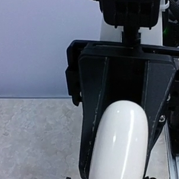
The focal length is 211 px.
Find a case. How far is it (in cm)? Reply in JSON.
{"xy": [118, 157], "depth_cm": 8.1}
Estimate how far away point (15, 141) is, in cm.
55.8
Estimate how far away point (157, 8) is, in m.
0.11
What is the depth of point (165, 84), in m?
0.13
